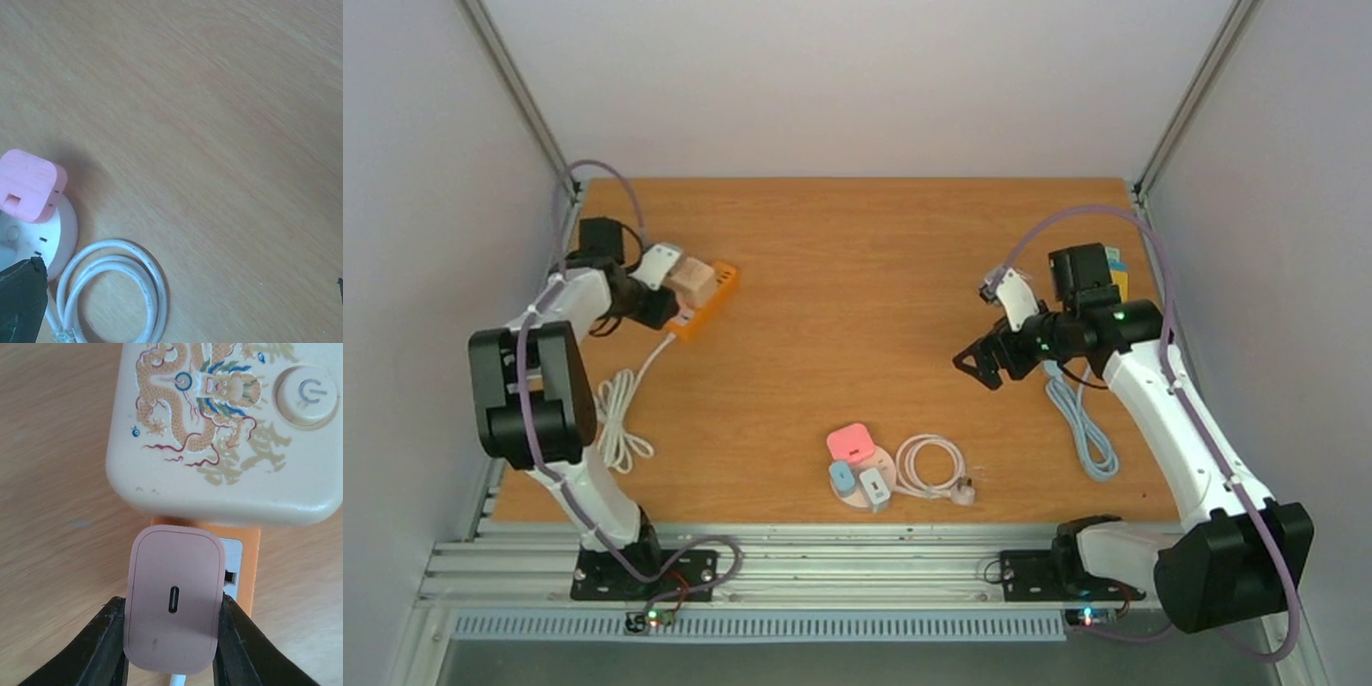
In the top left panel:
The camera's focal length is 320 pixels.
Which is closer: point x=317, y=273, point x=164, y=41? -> point x=317, y=273
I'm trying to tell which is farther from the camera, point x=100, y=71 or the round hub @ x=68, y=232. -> point x=100, y=71
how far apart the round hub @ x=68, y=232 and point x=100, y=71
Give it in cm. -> 17.3
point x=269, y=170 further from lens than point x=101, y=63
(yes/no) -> no
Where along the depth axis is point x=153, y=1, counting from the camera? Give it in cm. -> 35.5
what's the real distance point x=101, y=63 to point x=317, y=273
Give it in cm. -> 29.8
